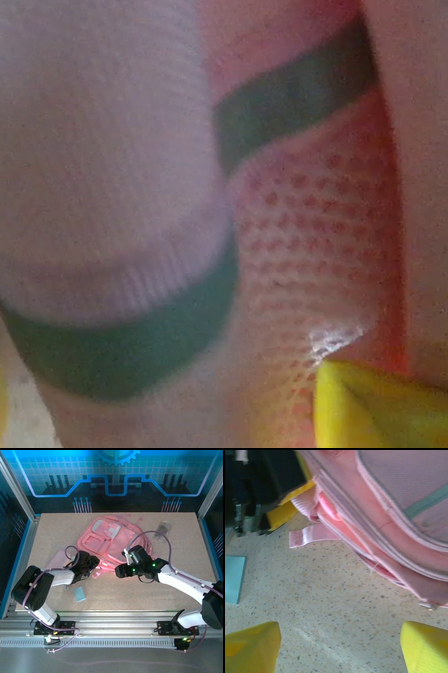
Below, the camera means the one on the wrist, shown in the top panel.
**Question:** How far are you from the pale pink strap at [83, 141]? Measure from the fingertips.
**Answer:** 50 millimeters in a straight line.

